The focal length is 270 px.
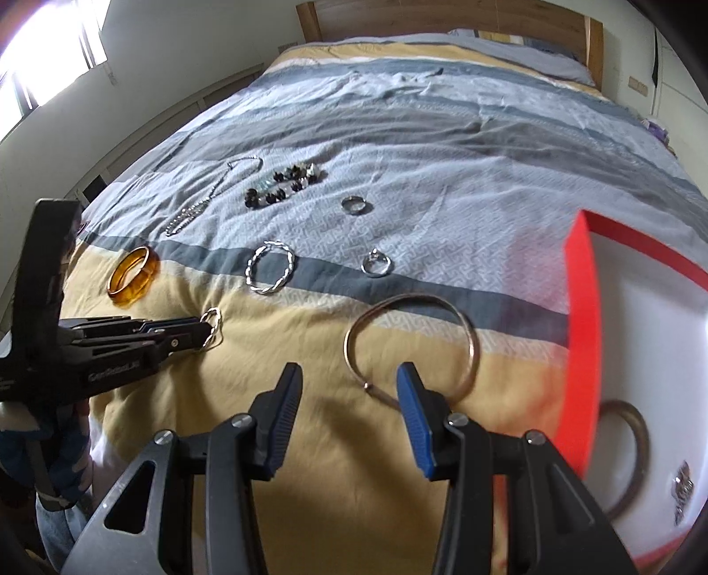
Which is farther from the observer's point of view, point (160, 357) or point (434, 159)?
point (434, 159)

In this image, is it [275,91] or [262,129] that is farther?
[275,91]

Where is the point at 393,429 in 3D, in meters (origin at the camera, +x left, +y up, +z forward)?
(-0.021, -0.063, 0.117)

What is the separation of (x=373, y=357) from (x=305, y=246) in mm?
98

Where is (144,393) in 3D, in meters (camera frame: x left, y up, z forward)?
(0.140, -0.065, 0.137)

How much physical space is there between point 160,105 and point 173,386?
167.0 centimetres

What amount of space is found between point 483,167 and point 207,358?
0.286 m

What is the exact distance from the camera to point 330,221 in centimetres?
20.5

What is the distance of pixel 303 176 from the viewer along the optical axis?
0.850 feet

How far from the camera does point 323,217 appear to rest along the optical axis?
8.22 inches

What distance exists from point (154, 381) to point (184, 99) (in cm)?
175.7

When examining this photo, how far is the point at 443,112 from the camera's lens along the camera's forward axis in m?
0.331

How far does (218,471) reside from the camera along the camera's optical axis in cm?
5.2

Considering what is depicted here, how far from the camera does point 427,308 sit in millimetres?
151

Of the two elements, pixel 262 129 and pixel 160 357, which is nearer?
pixel 160 357

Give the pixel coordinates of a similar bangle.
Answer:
(637, 442)

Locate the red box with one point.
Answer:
[583,335]

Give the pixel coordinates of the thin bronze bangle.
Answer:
[411, 345]

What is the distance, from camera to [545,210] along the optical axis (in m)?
0.178

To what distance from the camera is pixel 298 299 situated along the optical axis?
0.551 feet
